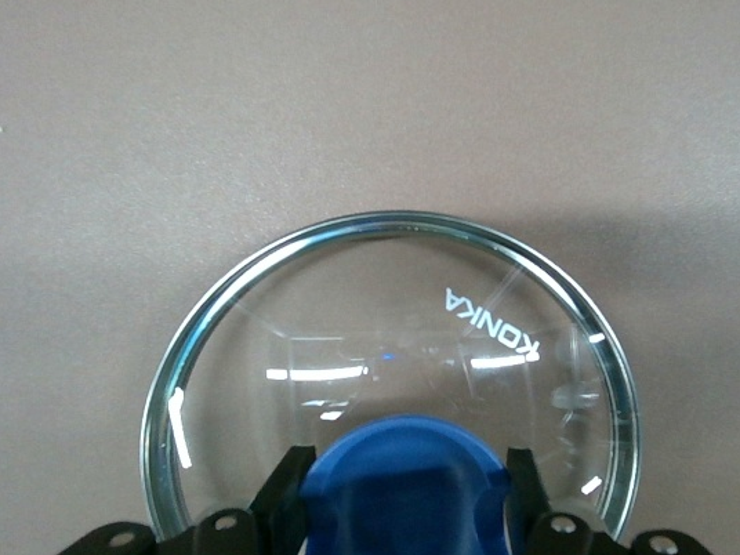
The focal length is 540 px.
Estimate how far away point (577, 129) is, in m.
0.199
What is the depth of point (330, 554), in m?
0.135
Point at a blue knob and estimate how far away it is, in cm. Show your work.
Position in the image: (398, 517)
Opposite edges: (307, 517), (503, 517)
Size in pixels = 503 - 307 = 196 px
Real size ≈ 5.0 cm
Distance = focal length × real size / size in pixels = 540 × 5.0 / 196 = 13.8 cm
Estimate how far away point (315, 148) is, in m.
0.194
